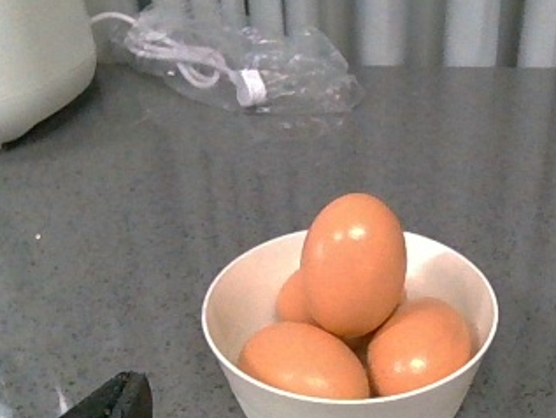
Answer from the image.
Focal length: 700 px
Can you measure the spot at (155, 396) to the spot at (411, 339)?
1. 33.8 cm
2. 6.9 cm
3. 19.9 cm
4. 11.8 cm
4.
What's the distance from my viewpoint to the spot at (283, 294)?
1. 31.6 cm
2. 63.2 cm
1.
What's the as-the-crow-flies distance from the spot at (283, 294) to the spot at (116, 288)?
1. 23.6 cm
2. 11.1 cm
2.
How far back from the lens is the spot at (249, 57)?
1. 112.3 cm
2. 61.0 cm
2.
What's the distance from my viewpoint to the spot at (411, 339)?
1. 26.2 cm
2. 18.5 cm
1.
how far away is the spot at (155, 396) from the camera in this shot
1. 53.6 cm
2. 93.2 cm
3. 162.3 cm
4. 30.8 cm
4.
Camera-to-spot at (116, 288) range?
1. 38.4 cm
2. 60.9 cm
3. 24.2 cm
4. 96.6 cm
1.
